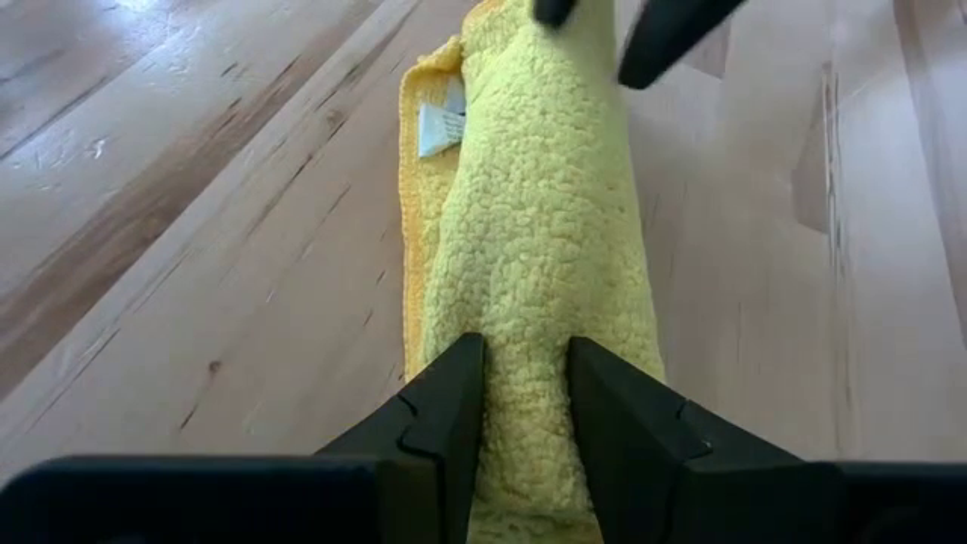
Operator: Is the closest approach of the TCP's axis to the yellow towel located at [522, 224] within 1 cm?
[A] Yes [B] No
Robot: [B]
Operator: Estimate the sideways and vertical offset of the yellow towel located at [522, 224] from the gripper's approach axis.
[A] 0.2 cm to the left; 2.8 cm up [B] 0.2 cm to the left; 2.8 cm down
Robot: [A]
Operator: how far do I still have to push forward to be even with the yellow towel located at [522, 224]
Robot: 1.3 cm.
